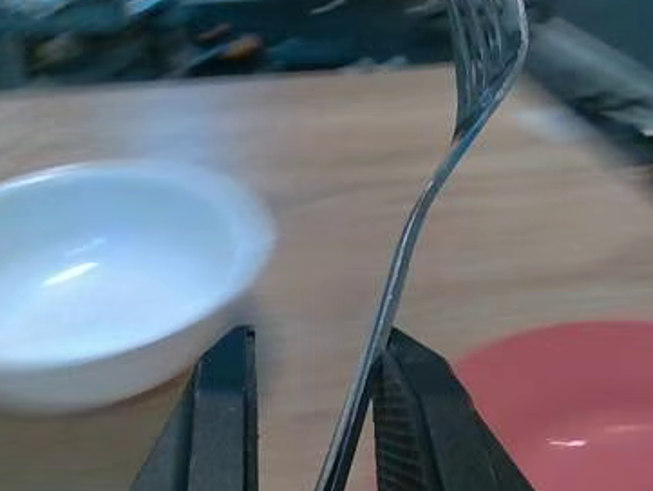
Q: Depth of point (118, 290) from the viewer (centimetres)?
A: 32.1 cm
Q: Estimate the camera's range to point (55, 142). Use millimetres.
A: 489 mm
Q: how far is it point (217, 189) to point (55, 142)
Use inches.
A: 8.3 in
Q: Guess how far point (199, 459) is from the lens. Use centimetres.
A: 7.5 cm
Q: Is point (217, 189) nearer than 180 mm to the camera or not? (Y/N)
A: N
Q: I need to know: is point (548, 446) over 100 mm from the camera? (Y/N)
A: Y
